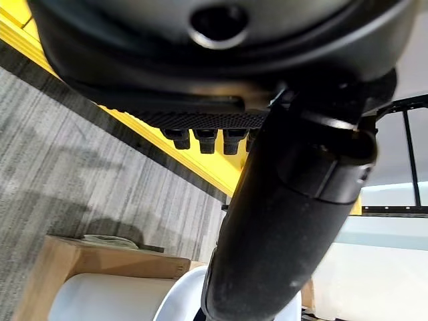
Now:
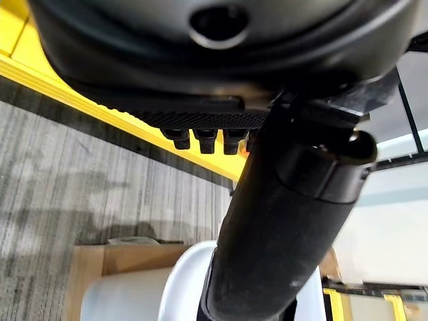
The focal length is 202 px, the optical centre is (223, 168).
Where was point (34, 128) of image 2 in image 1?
[33, 103]
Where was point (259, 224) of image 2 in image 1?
on the gripper
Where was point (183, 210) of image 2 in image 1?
[171, 216]
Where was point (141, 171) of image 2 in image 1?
[136, 169]
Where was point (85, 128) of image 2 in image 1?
[88, 114]
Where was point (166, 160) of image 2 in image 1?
[164, 162]
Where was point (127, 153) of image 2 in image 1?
[125, 148]
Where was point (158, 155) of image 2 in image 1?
[157, 156]
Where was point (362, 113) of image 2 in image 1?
on the gripper
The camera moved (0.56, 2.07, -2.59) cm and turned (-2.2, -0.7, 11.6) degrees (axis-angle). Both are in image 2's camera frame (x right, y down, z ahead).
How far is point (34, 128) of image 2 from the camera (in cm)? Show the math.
In image 1: (33, 103)
Lens distortion: small
With the camera's turn undone = (33, 103) rotated by (2.2, 0.7, -11.6) degrees = (26, 135)
Parallax in x = 26 - 34 = -8 px, too small to triangulate
Depth ≈ 47.9 cm
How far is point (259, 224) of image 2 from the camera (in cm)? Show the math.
In image 1: it moves with the camera, so can't triangulate
Depth ≈ 8.1 cm
